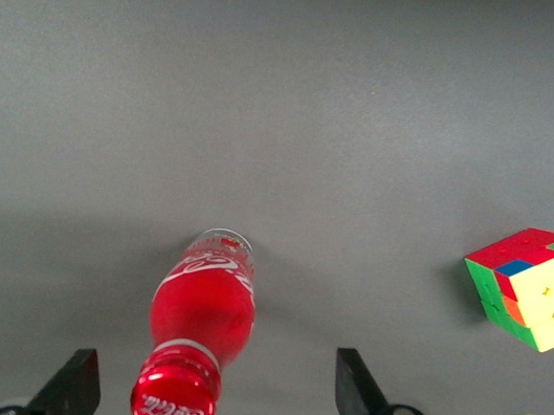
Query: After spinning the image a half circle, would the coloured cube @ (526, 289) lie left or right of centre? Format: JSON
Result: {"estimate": "left"}
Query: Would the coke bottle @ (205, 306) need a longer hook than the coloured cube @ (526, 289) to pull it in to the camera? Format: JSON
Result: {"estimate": "no"}
